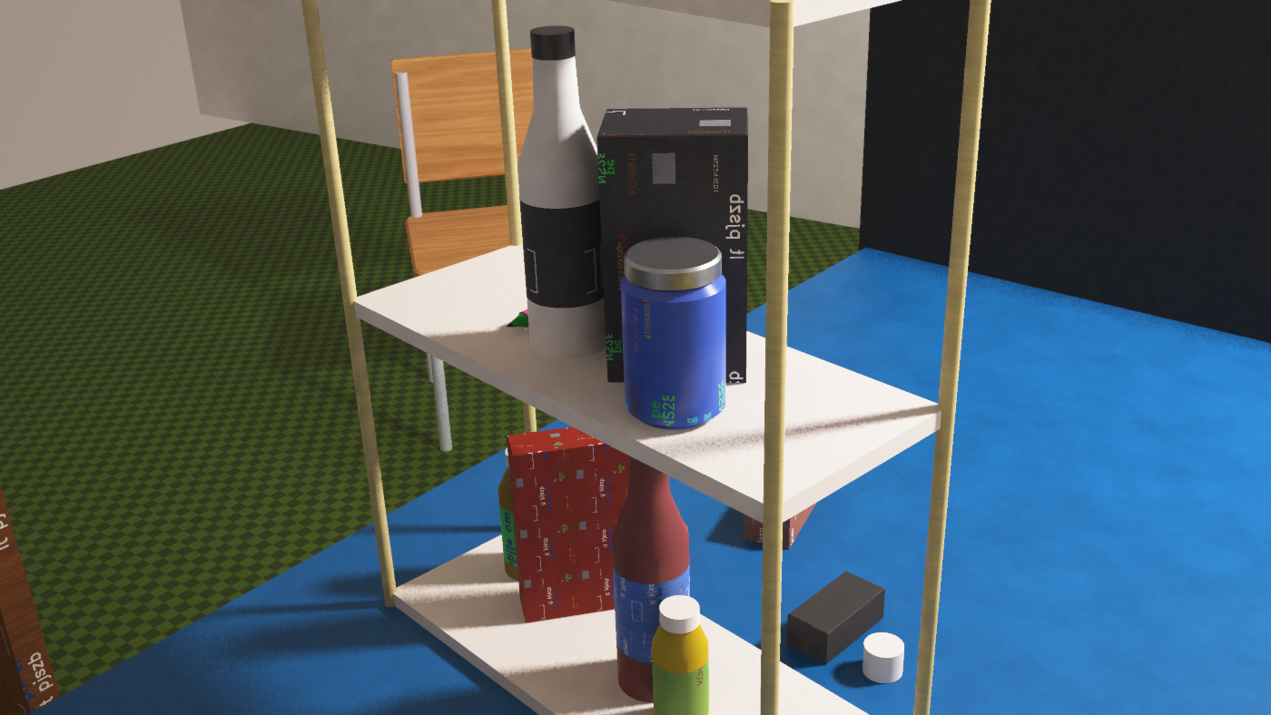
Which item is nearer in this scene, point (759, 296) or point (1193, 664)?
point (1193, 664)

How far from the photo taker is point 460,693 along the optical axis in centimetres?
107.4

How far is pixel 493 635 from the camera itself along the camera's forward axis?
112.0 centimetres

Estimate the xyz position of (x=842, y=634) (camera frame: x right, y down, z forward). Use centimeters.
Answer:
(17.5, 23.5, 109.8)

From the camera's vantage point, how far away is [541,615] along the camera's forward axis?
44.64 inches

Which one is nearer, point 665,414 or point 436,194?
point 665,414

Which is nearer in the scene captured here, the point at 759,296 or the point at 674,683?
the point at 674,683

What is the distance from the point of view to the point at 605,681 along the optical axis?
3.480 ft

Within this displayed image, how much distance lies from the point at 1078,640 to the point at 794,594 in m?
0.247

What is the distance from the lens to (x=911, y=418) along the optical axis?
84.7 centimetres

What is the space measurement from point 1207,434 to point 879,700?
0.604 meters

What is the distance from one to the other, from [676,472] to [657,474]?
0.155 meters

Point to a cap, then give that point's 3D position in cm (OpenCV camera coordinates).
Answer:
[882,657], at (20.2, 24.5, 105.8)

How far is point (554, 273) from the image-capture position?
0.917 m

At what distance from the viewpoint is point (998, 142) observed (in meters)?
1.771

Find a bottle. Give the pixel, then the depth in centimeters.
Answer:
(560,208), 89.5 centimeters

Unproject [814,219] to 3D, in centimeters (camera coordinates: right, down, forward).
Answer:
(61.9, -47.8, 446.9)

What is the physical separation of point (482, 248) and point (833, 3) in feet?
7.904

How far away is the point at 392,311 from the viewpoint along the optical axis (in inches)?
40.67
